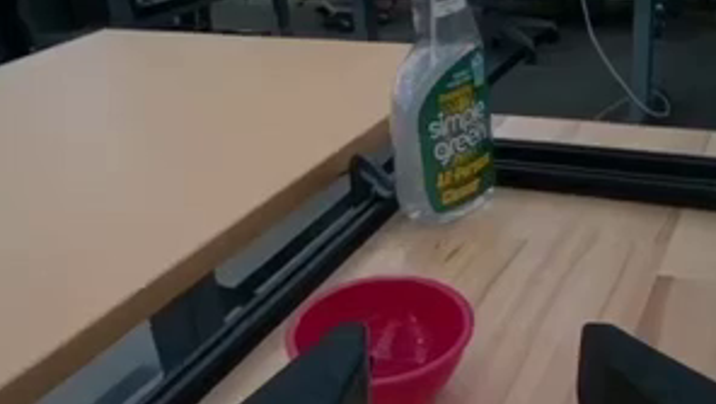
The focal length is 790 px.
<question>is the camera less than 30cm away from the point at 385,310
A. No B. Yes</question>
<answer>A. No</answer>
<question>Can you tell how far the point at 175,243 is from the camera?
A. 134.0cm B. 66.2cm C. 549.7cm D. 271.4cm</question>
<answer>B. 66.2cm</answer>
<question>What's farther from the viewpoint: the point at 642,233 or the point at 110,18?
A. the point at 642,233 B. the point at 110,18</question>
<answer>B. the point at 110,18</answer>
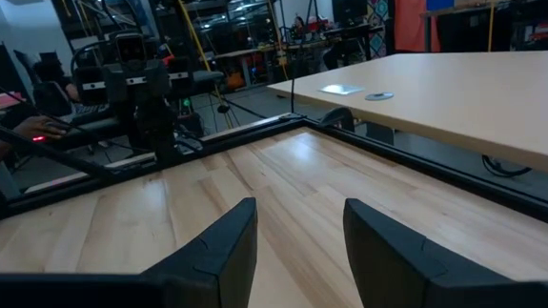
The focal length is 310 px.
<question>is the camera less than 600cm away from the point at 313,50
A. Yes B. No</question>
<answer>A. Yes</answer>
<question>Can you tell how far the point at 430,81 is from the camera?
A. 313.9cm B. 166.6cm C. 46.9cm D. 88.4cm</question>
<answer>D. 88.4cm</answer>
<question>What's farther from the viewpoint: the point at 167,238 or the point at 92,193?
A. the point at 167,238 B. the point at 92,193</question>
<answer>B. the point at 92,193</answer>
